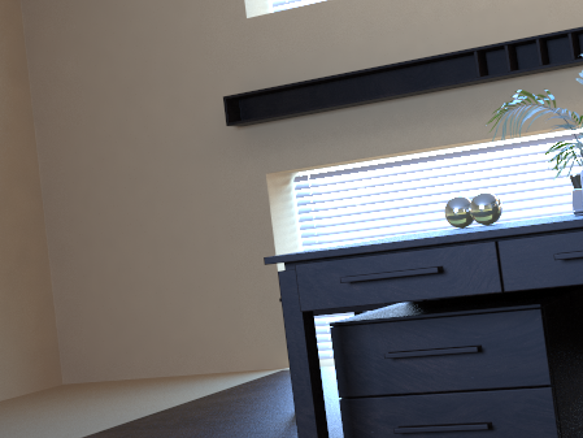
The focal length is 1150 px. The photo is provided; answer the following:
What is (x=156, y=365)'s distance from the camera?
29.3ft

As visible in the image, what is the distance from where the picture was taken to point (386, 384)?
320cm

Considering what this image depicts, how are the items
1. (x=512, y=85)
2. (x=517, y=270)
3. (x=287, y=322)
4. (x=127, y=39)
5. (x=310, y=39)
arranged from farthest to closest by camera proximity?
(x=127, y=39) → (x=310, y=39) → (x=512, y=85) → (x=287, y=322) → (x=517, y=270)

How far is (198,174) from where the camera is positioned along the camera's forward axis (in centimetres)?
865

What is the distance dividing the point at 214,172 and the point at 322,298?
5.61m

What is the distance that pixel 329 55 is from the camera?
8039 mm

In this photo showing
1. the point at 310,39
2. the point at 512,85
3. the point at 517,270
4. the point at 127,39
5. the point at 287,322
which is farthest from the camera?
the point at 127,39

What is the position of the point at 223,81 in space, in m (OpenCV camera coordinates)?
(-0.49, -1.01, 8.50)

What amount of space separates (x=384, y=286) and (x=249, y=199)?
18.1ft

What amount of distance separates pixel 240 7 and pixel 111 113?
1406mm

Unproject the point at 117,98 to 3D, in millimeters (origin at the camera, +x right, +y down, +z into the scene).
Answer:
(-1336, -936, 8994)

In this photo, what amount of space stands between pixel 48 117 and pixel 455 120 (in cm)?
349

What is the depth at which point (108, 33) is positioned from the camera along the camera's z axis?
901 centimetres

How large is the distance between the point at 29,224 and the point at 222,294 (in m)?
1.76

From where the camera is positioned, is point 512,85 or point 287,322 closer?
point 287,322

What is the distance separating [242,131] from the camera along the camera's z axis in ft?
27.7

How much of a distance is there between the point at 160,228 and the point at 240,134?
39.6 inches

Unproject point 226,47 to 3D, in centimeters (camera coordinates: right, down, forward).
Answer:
(-48, -126, 847)

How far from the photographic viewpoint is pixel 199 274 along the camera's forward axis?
869 centimetres

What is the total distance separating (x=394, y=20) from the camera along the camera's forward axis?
7774 millimetres

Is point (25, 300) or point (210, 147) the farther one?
point (25, 300)

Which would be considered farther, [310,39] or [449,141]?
[310,39]

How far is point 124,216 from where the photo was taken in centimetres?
902
